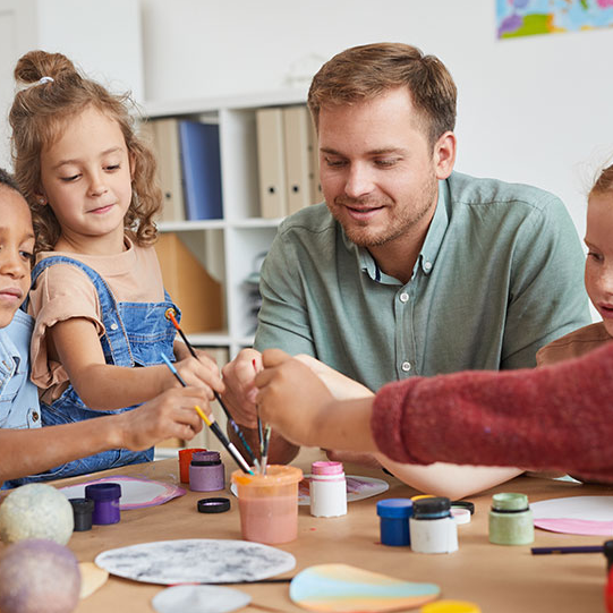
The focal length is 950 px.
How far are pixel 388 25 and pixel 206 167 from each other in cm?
80

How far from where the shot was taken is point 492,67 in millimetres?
3178

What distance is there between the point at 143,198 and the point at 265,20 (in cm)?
167

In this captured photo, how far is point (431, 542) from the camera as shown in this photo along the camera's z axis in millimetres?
1056

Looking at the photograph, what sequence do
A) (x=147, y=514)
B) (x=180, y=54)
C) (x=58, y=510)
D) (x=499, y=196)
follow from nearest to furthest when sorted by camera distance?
(x=58, y=510) < (x=147, y=514) < (x=499, y=196) < (x=180, y=54)

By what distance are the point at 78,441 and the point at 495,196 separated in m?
0.96

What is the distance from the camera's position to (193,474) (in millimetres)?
1439

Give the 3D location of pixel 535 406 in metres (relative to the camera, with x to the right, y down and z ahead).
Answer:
(0.20, 0.09, 0.81)

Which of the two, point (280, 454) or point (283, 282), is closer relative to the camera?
point (280, 454)

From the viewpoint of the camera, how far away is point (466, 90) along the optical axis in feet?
10.5

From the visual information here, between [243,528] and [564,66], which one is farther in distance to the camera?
[564,66]

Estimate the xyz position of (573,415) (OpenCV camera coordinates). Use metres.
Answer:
(0.22, 0.09, 0.79)

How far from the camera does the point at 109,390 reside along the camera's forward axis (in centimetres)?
153

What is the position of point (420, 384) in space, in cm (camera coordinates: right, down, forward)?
(11, 7, 88)

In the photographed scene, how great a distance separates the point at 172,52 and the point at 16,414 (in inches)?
91.9

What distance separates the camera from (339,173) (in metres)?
1.83

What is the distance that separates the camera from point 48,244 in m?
1.87

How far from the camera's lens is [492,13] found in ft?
10.3

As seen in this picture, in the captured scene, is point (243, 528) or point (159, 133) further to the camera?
point (159, 133)

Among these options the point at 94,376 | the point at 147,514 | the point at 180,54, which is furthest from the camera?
the point at 180,54

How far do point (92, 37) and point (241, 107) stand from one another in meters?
0.69

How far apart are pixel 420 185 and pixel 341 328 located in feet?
1.04

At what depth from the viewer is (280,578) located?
3.22 ft
